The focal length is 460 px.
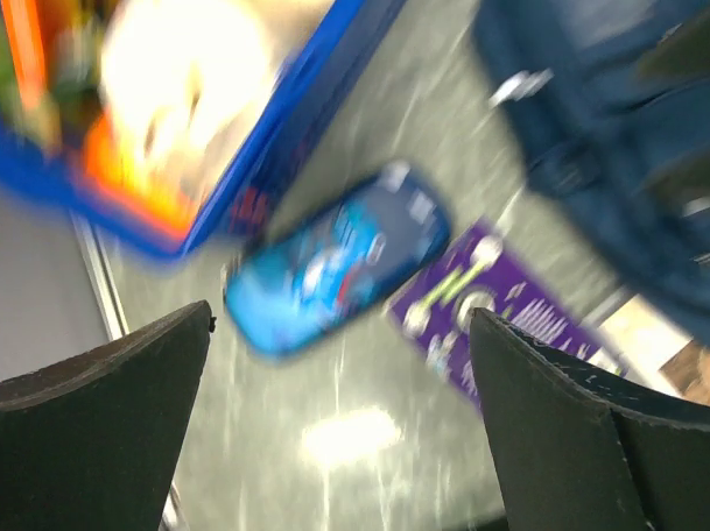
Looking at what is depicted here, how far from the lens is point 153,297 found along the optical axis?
1.473 feet

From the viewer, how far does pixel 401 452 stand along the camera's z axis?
0.43 m

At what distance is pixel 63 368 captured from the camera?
3.61 inches

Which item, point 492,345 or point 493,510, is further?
point 493,510

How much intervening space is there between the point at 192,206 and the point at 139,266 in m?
0.23

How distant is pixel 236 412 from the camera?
439mm

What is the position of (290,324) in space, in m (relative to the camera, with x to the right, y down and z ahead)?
(-0.056, 0.051, 0.401)

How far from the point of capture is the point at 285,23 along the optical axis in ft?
0.86

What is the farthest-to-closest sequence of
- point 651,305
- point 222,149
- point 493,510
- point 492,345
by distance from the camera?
1. point 493,510
2. point 651,305
3. point 222,149
4. point 492,345

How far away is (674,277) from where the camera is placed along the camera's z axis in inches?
14.14

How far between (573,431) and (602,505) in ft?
0.04

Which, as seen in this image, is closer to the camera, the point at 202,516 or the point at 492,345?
the point at 492,345

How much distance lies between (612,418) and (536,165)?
1.274 feet

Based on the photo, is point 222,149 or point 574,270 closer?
point 222,149

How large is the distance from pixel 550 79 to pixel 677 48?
150 mm

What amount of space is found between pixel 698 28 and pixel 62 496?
33.5 cm

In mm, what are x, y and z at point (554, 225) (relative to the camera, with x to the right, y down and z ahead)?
(195, -39, 444)

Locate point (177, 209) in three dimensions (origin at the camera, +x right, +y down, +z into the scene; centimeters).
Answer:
(-10.2, -3.2, 26.1)

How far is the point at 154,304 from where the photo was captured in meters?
0.45

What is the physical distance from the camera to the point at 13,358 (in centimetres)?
34.6

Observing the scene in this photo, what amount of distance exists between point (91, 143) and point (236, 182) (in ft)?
0.41

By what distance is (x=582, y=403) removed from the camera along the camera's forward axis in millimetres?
75

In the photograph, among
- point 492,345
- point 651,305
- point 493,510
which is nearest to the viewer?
point 492,345
